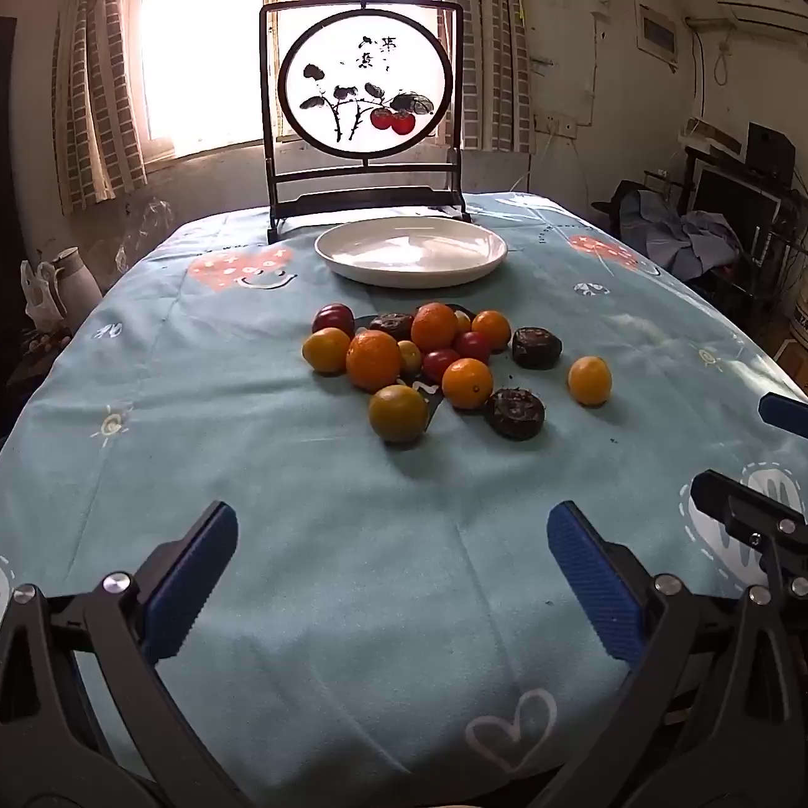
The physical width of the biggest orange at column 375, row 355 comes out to 4.1 cm.
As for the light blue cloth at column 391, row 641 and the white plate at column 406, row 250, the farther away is the white plate.
